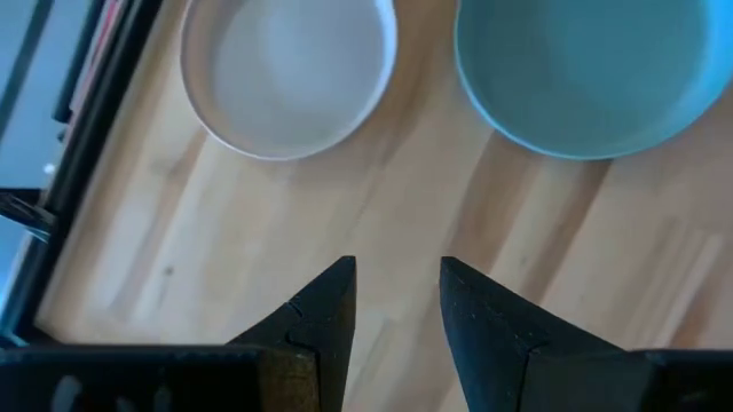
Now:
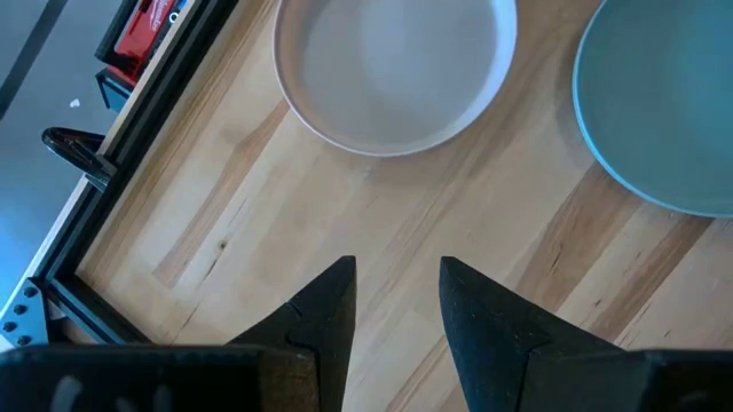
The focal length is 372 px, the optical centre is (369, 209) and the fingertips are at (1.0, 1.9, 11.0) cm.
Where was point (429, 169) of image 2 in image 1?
[346, 163]
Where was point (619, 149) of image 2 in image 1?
[512, 113]
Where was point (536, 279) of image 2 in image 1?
[464, 250]
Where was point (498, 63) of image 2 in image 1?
[387, 53]
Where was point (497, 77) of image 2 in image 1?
[388, 65]
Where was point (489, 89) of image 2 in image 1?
[384, 78]
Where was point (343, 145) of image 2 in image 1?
[258, 155]
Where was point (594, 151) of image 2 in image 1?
[491, 120]
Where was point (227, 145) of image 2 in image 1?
[156, 178]
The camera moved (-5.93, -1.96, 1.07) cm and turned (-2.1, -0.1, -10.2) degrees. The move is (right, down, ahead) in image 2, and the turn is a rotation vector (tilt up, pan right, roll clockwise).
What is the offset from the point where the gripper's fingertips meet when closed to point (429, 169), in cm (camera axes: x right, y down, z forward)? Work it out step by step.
In image 1: (346, 163)
Lens distortion: small
Without the rotation = (346, 163) rotated by (2.1, 0.1, 10.2) degrees = (356, 146)
Disparity in x = 356 - 429 = -73 px
Pixels from centre = 356 - 369 = -13 px
Depth = (focal length × move right - pixels from centre × move ahead) / disparity = (372 × (-5.93) - (-13) × 1.07) / (-73) = (-2205.96 - (-13.91)) / (-73) = -2192.05 / (-73) = 30.0 cm
Right of the camera = (x - centre x) × depth / focal length = (429 - 369) × 30.0 / 372 = 4.8 cm
Down from the camera = (y - centre y) × depth / focal length = (169 - 209) × 30.0 / 372 = -3.2 cm
From the fingertips = (right, down, depth) - fingertips = (4.8, -3.2, 30.0) - (1.0, 1.9, 11.0) = (3.8, -5.1, 19.0) cm
Between the fingers? no
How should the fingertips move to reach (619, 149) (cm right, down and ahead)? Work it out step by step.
In image 1: (512, 113)
Lens distortion: small
Without the rotation = (512, 113) rotated by (2.1, 0.1, 10.2) degrees = (530, 126)
Disparity in x = 530 - 619 = -89 px
Pixels from centre = 530 - 369 = 161 px
Depth = (focal length × move right - pixels from centre × move ahead) / disparity = (372 × (-5.93) - 161 × 1.07) / (-89) = (-2205.96 - 172.27) / (-89) = -2378.23 / (-89) = 26.7 cm
Right of the camera ≈ 18.2 cm
Down from the camera ≈ -4.3 cm
From the fingertips = (right, down, depth) - fingertips = (18.2, -4.3, 26.7) - (1.0, 1.9, 11.0) = (17.2, -6.2, 15.7) cm
Between the fingers? no
